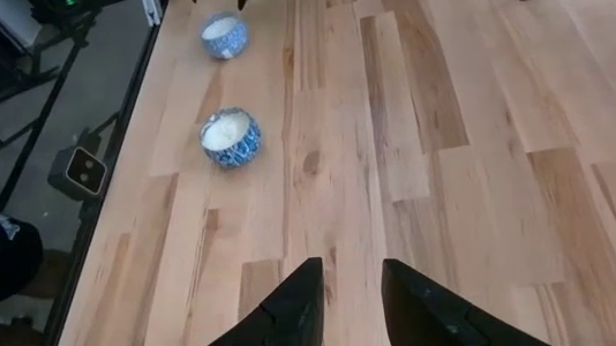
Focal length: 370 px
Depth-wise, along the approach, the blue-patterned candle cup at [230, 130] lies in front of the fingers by 0.295 m.
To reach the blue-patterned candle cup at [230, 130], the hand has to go left.
